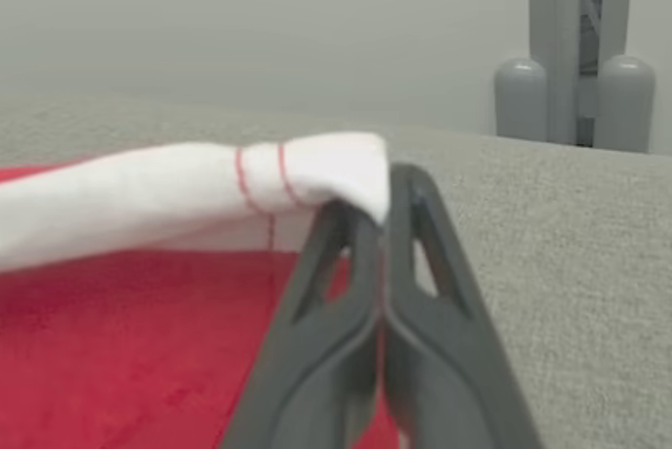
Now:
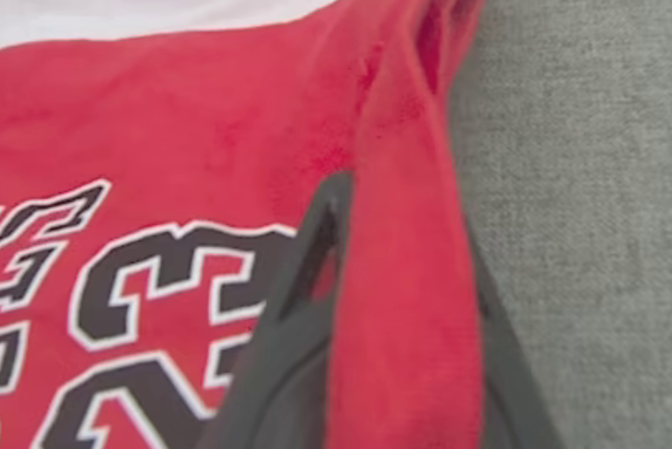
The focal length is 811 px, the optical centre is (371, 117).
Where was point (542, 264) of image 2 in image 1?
out of view
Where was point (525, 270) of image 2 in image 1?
out of view
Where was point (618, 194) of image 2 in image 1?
out of view
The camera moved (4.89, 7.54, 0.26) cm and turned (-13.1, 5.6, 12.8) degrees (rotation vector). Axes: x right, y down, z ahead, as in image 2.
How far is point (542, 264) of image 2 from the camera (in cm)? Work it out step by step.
Match in image 1: out of view, so can't triangulate
Estimated depth ≈ 12.7 cm
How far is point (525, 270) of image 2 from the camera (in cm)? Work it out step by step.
Match in image 1: out of view, so can't triangulate
Estimated depth ≈ 12.7 cm
